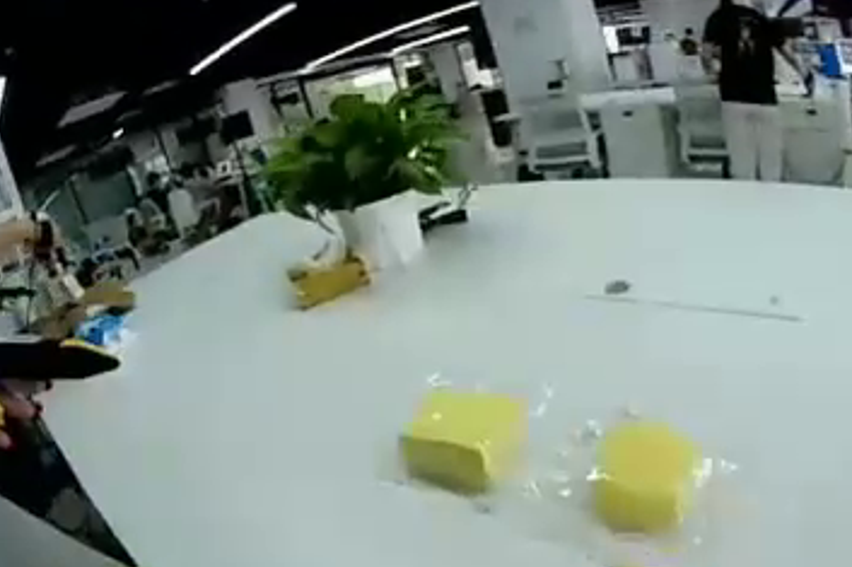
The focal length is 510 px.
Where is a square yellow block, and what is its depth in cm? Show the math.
Position in the image: (462, 437)
Endpoints: (404, 436), (519, 446)
Span in pixels = √((519 - 404)² + (446 - 436)²) = 115 px
Physical span ≈ 9.5 cm
Depth = focal length × physical span / span in pixels = 510 × 9.5 / 115 = 42.1 cm
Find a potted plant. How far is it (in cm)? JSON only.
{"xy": [351, 165], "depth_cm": 75.0}
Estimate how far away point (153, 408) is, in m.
0.710
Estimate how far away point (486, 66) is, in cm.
489.3
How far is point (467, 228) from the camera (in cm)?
103.3
